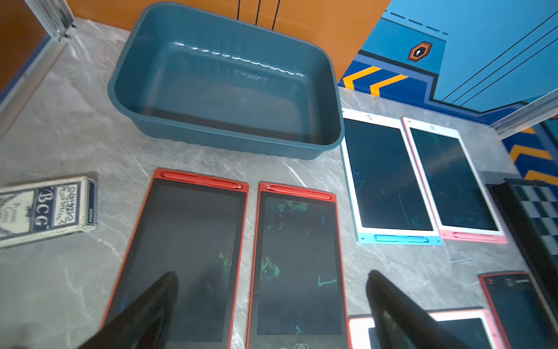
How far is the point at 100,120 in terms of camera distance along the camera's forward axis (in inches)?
11.90

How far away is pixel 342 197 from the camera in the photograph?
0.364 metres

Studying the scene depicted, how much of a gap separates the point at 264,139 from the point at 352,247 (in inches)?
8.85

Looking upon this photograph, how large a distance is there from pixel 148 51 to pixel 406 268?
1.853 ft

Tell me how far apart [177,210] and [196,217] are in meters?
0.027

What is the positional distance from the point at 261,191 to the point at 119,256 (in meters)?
0.201

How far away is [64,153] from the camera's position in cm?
27.1

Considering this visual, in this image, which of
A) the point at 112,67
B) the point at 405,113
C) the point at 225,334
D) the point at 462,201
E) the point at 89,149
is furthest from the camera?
the point at 405,113

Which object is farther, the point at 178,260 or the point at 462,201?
the point at 462,201

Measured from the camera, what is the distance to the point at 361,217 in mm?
355

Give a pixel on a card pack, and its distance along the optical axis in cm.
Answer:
[45,208], 22.7 cm

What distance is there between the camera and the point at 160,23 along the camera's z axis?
1.135 ft

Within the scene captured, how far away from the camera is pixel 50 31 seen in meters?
0.378

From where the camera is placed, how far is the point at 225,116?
36.2cm

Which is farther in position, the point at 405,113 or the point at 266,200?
the point at 405,113

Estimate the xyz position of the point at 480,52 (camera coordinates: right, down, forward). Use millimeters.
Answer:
(477, -255, 446)

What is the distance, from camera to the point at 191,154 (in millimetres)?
319

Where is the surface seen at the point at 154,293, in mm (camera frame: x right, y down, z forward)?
(-46, 44, 75)
